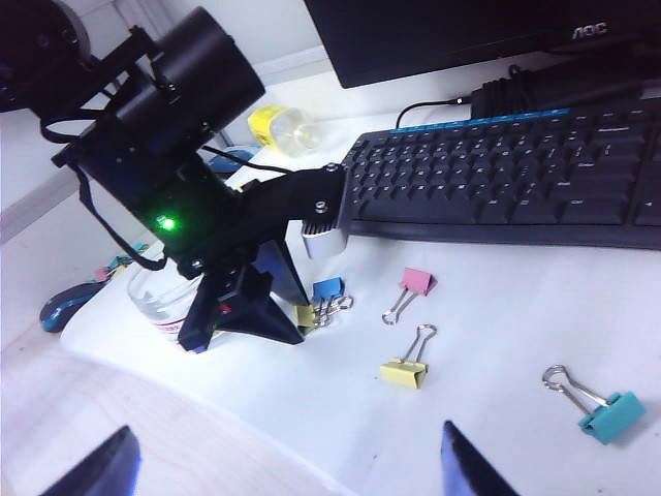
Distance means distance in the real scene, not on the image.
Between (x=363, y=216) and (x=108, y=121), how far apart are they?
0.776ft

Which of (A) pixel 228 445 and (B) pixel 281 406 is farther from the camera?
(A) pixel 228 445

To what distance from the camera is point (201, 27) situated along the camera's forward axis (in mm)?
250

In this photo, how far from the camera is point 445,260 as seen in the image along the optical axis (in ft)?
1.196

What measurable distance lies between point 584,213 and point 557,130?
102 mm

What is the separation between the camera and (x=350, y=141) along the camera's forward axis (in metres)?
0.637

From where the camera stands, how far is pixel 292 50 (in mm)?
711

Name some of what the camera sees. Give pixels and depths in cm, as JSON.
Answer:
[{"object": "yellow-capped bottle", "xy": [274, 126], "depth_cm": 65.6}, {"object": "mouse", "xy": [62, 304], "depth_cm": 68.7}]

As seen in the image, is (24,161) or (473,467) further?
(24,161)

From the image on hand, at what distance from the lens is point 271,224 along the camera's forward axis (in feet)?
0.942

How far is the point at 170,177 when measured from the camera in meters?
0.275

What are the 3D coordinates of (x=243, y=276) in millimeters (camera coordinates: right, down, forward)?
(-58, 19, 292)

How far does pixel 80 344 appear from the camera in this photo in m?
0.517

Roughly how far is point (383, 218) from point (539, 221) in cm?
13.4

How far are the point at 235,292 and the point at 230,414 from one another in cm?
11.0

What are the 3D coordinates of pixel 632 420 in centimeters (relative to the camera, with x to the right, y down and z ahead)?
(13.5, 7.9, 21.5)

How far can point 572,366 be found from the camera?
255mm

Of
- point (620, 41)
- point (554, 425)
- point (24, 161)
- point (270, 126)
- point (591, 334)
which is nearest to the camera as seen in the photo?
point (554, 425)
